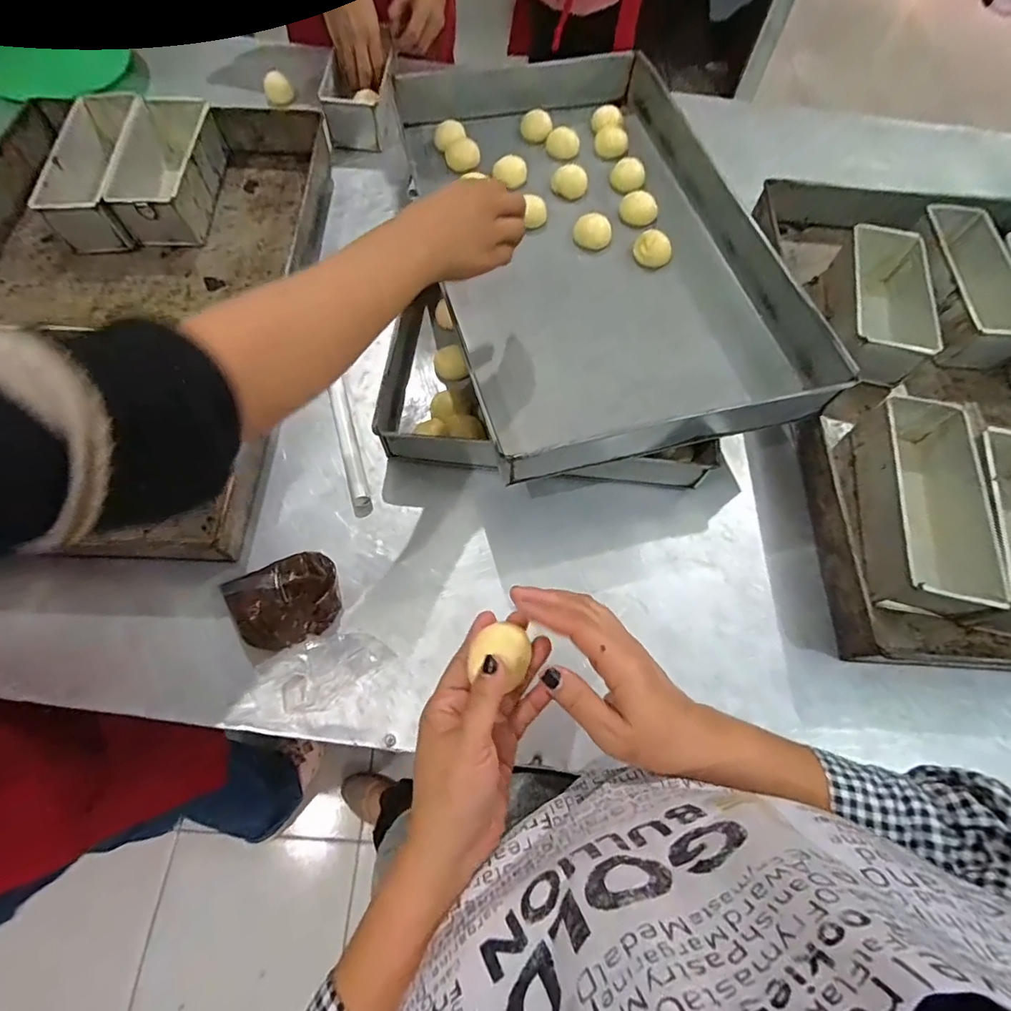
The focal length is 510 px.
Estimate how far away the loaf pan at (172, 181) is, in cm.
69.9
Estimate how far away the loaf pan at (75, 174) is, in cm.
69.2
